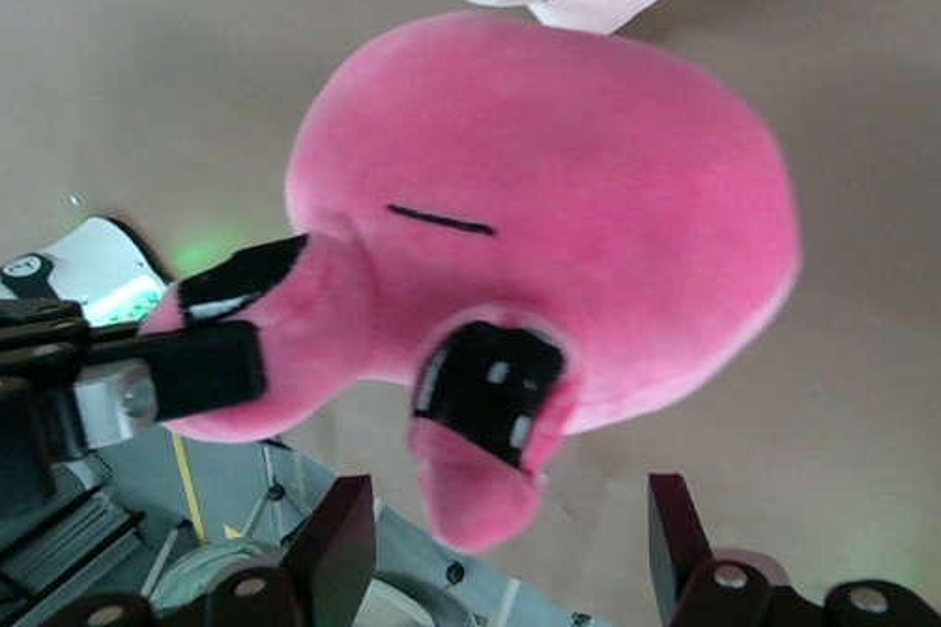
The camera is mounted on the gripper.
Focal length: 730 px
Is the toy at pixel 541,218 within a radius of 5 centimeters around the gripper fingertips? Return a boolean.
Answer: False
